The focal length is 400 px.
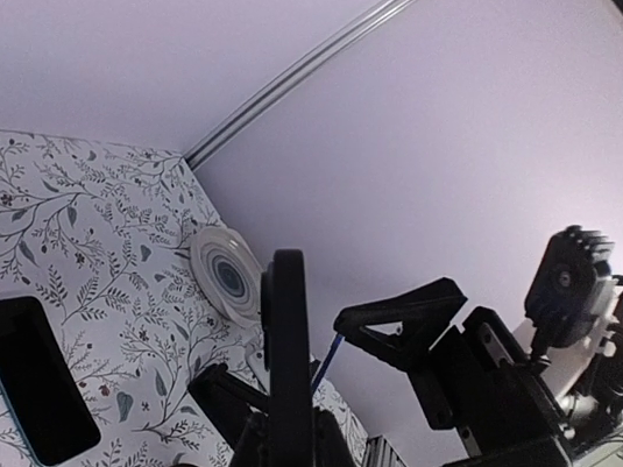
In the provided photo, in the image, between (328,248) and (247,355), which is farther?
(328,248)

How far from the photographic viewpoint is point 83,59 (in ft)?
1.237

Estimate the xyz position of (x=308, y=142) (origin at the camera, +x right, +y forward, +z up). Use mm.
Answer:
(-6, 773, 180)

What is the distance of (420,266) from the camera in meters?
0.745

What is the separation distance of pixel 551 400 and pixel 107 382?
14.40 inches

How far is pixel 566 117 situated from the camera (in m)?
0.644

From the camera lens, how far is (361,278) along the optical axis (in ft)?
2.540

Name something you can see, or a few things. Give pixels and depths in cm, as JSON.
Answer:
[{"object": "phone", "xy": [37, 380], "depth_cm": 25.7}]

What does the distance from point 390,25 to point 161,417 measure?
766 millimetres

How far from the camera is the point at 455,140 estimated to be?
2.312 ft

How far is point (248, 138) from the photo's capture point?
2.628ft

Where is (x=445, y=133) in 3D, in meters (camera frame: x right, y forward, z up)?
(0.255, 0.708, 0.188)

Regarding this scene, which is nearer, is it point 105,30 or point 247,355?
point 105,30

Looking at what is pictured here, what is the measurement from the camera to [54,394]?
0.264m

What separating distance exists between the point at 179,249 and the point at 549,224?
0.667 m

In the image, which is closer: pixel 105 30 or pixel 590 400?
pixel 590 400

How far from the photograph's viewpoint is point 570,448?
0.138m

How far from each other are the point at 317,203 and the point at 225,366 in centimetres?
40.3
